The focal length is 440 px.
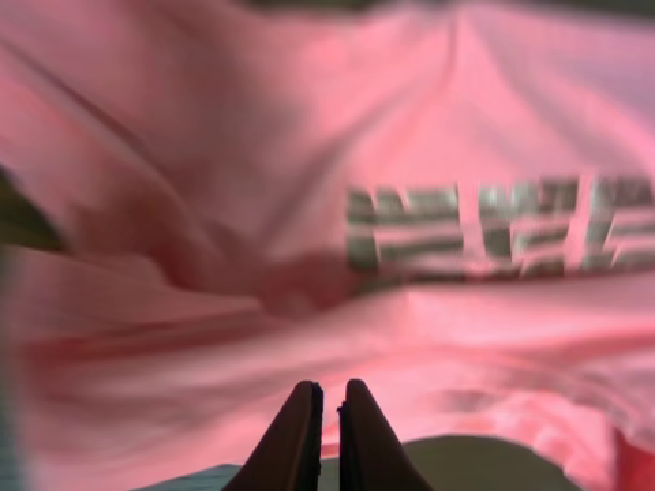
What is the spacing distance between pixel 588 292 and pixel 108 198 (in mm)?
264

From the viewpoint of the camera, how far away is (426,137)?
237 millimetres

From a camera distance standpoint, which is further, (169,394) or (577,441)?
(577,441)

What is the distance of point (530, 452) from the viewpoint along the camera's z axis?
0.242 meters

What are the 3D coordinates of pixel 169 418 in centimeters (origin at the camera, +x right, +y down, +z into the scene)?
(-6.6, 7.2, 18.3)

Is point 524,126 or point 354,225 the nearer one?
point 354,225

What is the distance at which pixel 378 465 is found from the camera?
0.197ft

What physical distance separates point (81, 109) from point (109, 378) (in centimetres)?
10.9

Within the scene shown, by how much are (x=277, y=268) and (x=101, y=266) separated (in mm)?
74

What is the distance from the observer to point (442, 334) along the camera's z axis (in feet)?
0.747

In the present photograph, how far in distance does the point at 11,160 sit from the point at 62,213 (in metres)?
0.026

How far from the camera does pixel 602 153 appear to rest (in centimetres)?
27.4

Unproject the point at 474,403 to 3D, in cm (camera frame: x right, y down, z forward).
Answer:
(7.7, 8.2, 23.1)

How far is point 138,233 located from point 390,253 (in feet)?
0.390

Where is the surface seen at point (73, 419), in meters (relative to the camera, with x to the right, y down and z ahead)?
(-0.098, 0.067, 0.169)

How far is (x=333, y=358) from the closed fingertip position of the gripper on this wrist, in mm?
112

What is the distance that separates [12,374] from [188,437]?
0.232 feet

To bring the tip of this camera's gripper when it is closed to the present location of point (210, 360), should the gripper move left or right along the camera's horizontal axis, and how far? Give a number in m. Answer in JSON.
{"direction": "left", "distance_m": 0.049}

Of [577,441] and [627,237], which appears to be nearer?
[577,441]

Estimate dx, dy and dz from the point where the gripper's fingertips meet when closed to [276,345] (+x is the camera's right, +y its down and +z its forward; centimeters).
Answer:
(-2.2, 1.1, 10.3)

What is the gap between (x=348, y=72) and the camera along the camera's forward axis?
224mm

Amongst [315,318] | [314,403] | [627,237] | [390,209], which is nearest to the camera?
[314,403]

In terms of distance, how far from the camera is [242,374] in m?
0.192

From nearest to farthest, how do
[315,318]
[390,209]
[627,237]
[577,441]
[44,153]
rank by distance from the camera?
1. [44,153]
2. [315,318]
3. [390,209]
4. [577,441]
5. [627,237]

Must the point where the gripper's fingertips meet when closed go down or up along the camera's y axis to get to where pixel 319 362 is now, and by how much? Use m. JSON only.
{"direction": "down", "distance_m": 0.020}

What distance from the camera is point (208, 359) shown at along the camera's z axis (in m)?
0.189

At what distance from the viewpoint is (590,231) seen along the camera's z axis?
26.9cm
